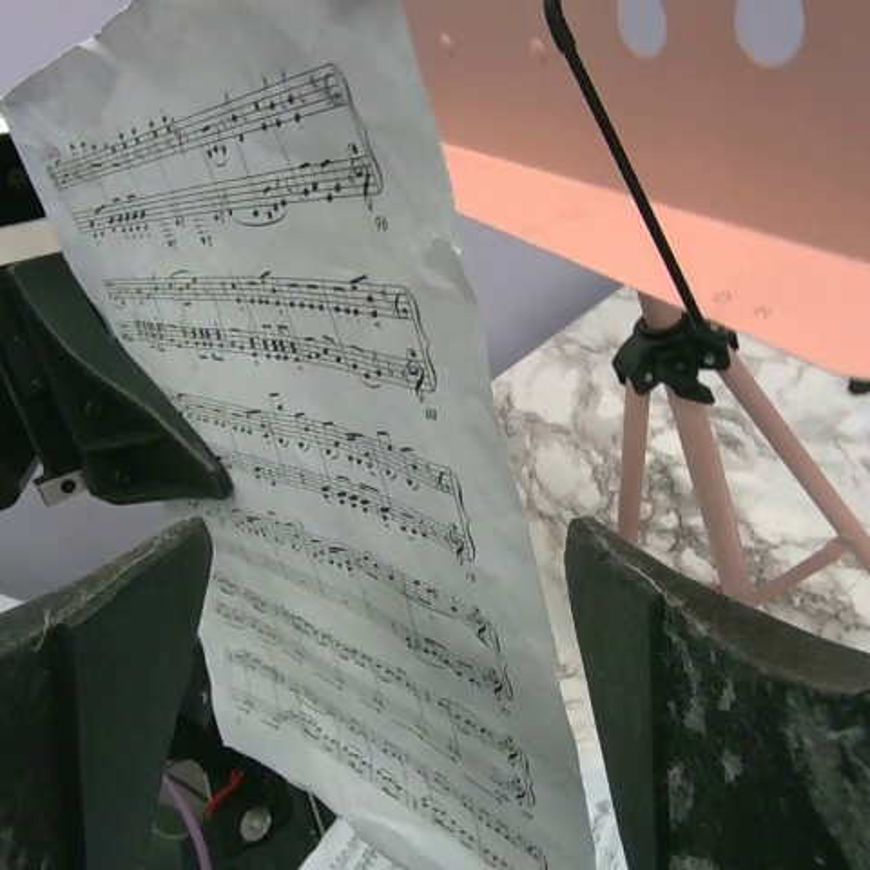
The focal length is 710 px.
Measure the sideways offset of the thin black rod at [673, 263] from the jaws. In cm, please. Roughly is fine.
Right 7cm.
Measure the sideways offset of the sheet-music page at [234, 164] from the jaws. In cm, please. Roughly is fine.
Left 4cm.
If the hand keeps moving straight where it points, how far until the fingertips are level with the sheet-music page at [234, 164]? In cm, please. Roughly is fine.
Around 8cm.
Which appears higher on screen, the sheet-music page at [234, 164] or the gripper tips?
The sheet-music page at [234, 164].
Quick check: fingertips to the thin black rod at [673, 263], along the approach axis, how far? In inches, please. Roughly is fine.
Around 3in.
